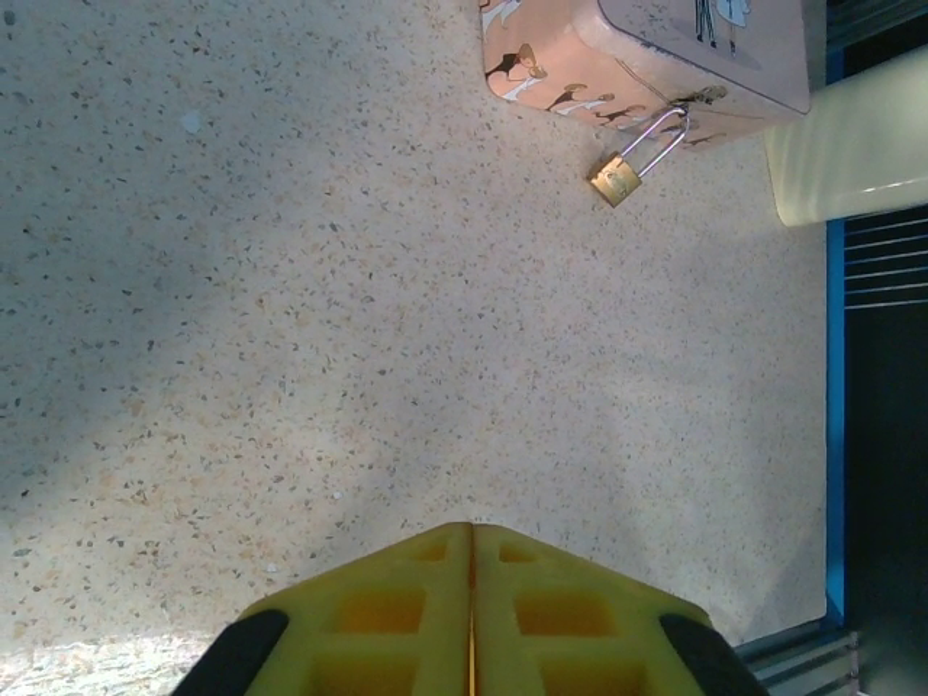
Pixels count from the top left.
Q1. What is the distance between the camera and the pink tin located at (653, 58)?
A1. about 299 millimetres

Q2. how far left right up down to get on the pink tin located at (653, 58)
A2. right by 95 millimetres; up by 74 millimetres

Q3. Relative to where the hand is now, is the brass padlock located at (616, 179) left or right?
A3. right

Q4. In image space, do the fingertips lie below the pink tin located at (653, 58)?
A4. yes

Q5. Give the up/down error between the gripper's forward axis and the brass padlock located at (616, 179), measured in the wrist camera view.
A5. up by 2 millimetres

